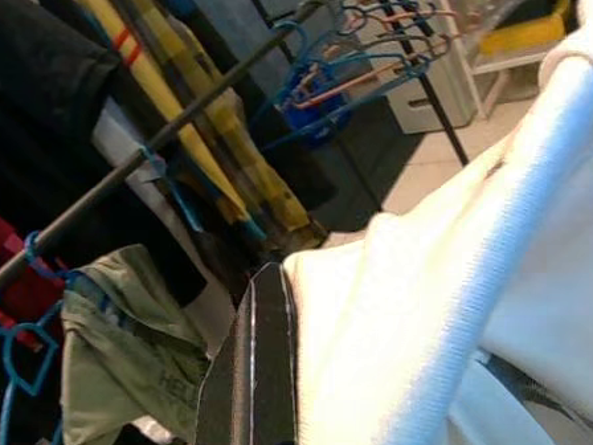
> Estimate the camera's range to the spot at pixel (33,81). I need it in mm. Answer in a sentence.
The estimated depth of the spot at pixel (33,81) from the camera is 629 millimetres.
> Report the point-to-point distance between the spot at pixel (546,351) and the spot at pixel (477,200). I need it in mm. Answer in a sentence.
The distance separating the spot at pixel (546,351) and the spot at pixel (477,200) is roughly 49 millimetres.
> What's the range from the camera to the spot at pixel (180,92)? I need it in mm. Answer in a sentence.
Relative to the camera, the spot at pixel (180,92) sits at a depth of 775 millimetres.
> what is distance of the spot at pixel (508,346) to the camera
I need it in mm. Answer in a sentence.
The spot at pixel (508,346) has a depth from the camera of 104 millimetres.
> distance from camera to the spot at pixel (452,296)? I need it in mm. Answer in a sentence.
Relative to the camera, the spot at pixel (452,296) sits at a depth of 66 millimetres.
